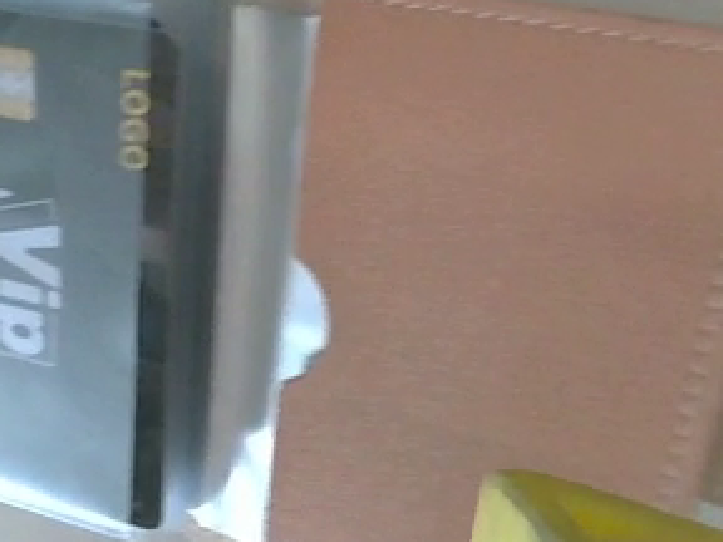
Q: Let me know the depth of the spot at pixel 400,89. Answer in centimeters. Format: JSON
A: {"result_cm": 14.1}
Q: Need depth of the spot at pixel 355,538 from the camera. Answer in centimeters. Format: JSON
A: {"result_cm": 16.3}
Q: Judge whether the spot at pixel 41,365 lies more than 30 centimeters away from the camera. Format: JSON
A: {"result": false}
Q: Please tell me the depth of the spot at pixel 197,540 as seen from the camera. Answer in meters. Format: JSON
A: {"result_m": 0.182}
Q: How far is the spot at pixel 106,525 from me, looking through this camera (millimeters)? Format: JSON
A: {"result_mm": 172}
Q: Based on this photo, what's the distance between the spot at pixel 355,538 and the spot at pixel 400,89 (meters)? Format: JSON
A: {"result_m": 0.072}
